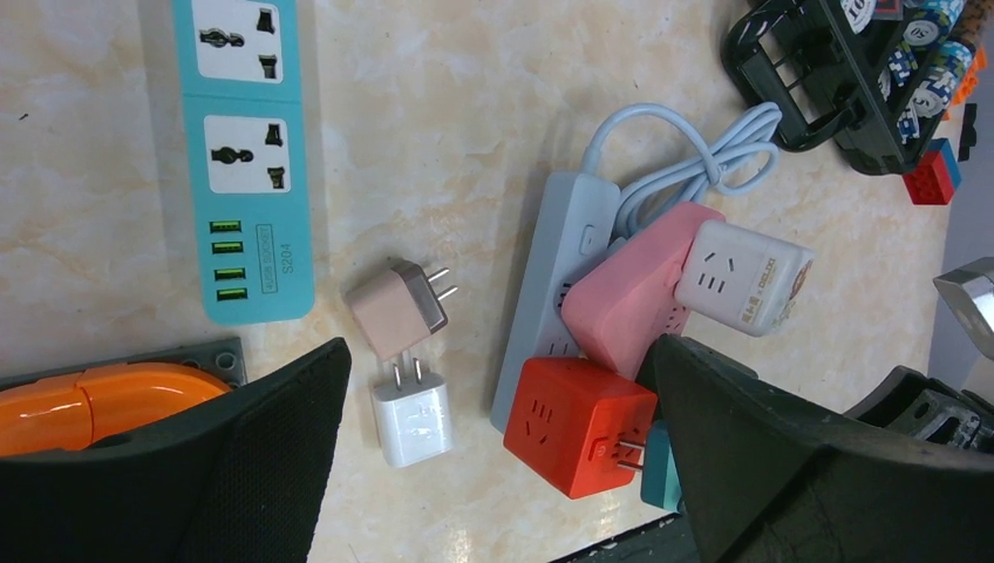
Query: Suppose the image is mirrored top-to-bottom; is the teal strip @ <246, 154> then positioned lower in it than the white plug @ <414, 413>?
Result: yes
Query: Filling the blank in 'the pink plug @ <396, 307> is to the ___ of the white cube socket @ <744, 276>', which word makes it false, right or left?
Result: right
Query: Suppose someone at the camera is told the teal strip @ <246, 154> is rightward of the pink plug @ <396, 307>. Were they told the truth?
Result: no
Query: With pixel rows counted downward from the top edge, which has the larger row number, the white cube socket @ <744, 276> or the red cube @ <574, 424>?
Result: the red cube
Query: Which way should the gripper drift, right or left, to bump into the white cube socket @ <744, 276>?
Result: right
